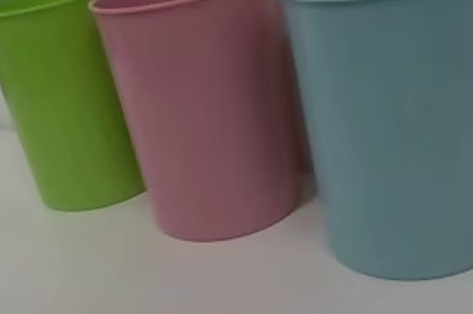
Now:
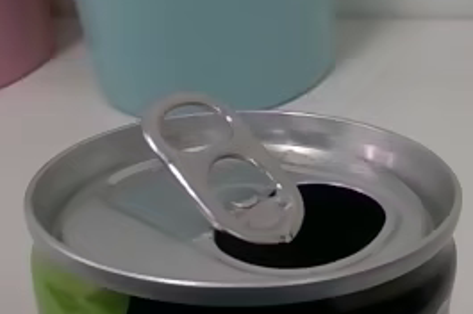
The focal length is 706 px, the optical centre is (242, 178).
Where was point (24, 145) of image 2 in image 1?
[274, 279]
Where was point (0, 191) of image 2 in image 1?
[257, 312]
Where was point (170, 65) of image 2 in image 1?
[377, 237]
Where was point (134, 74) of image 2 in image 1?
[352, 239]
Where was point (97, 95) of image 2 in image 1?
[326, 245]
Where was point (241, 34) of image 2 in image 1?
[429, 223]
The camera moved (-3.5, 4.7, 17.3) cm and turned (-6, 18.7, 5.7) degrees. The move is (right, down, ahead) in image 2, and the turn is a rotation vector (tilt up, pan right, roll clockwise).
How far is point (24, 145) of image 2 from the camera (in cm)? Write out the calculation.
Same point in image 1: (274, 279)
Lens distortion: small
Corrected for the turn = (274, 279) rotated by (6, -18.7, -5.7) degrees = (46, 214)
Shift in y = 214 - 145 = 69 px
Pixels from centre = 214 - 178 = 36 px
Depth = (focal length · move down - pixels from centre · move ahead) / shift = (706 · 4.7 - 36 · 17.3) / 69 = (3318.2 - 622.8) / 69 = 2695.4 / 69 = 39.1 cm
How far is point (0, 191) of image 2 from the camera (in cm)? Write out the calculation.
Same point in image 1: (257, 312)
Lens distortion: small
Corrected for the turn = (257, 312) rotated by (6, -18.7, -5.7) degrees = (32, 250)
Shift in y = 250 - 191 = 59 px
Pixels from centre = 250 - 178 = 72 px
Depth = (focal length · move down - pixels from centre · move ahead) / shift = (706 · 4.7 - 72 · 17.3) / 59 = (3318.2 - 1245.6) / 59 = 2072.6 / 59 = 35.1 cm
